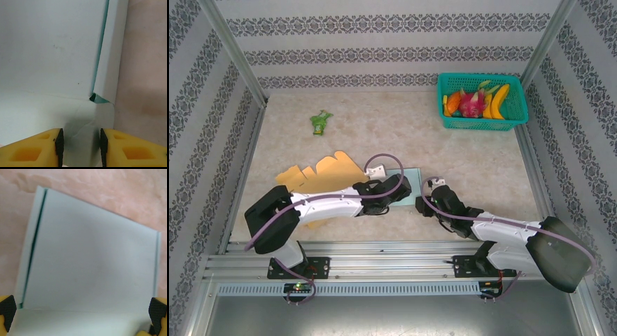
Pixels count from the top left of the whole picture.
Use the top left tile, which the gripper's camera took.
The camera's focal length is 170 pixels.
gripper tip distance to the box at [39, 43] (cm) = 6.6
